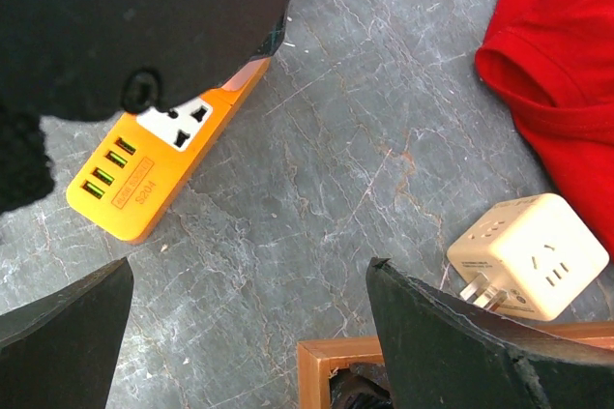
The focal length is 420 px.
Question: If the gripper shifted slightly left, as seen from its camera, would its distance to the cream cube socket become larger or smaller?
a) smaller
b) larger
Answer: b

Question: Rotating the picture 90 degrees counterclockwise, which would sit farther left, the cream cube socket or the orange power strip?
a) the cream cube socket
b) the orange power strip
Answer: b

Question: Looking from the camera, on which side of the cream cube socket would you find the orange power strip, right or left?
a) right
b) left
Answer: b

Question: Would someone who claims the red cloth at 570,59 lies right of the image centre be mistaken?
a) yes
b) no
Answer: b

